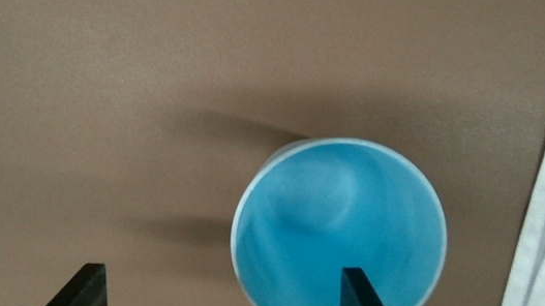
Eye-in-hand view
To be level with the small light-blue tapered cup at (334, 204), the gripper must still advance 6.3 centimeters.
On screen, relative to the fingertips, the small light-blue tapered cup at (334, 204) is higher.
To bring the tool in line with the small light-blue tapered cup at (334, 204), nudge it right.
